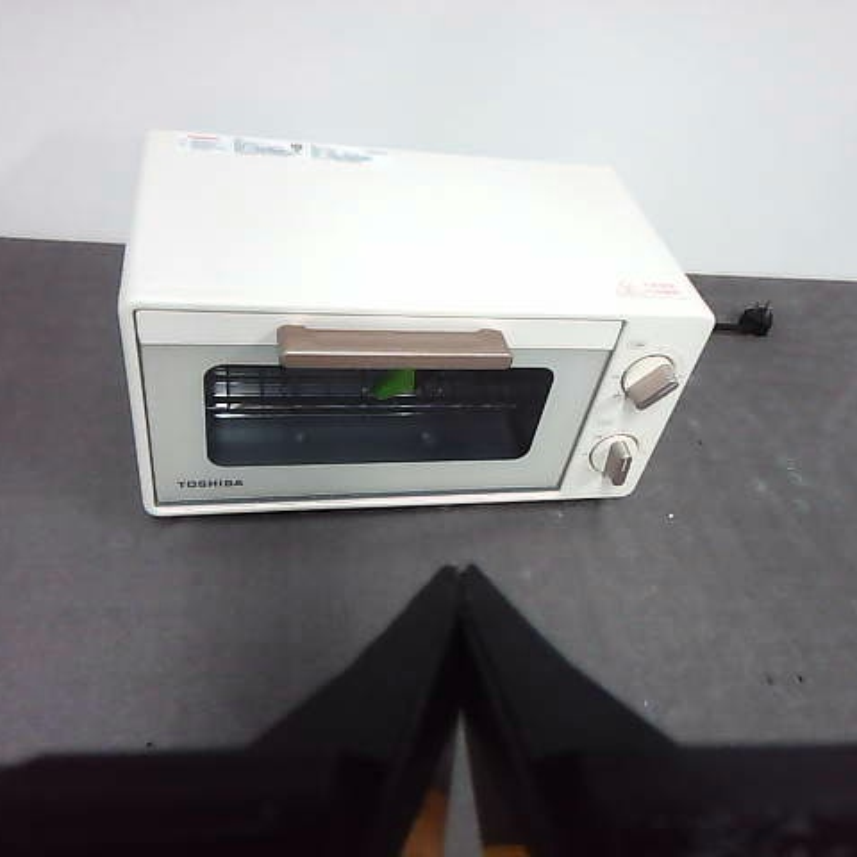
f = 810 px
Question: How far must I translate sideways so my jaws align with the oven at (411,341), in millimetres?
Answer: Looks like 28 millimetres to the left.

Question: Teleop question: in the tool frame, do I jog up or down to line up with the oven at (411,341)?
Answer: It's down in the gripper's frame.

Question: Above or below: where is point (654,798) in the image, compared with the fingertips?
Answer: In the image, point (654,798) is below the fingertips.

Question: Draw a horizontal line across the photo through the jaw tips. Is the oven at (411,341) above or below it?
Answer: In the photo, the oven at (411,341) is above the jaw tips.

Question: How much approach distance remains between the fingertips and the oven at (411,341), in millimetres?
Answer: It's 349 millimetres.

